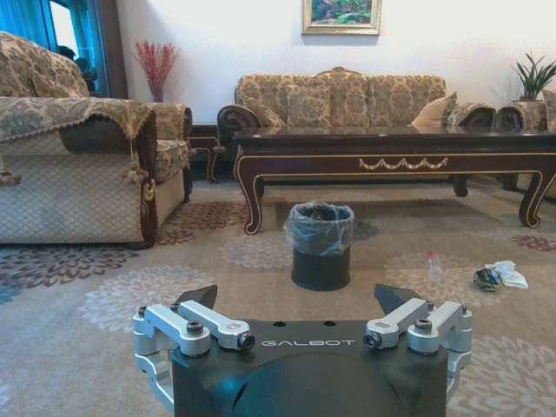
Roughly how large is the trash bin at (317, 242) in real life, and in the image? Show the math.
Actual span ≈ 33.6 cm
Edges: (314, 289), (320, 202)
Span in the image = √((320 - 314)² + (289 - 202)²) = 87 px
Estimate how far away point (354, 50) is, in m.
3.534
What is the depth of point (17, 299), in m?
1.194
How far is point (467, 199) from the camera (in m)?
2.481
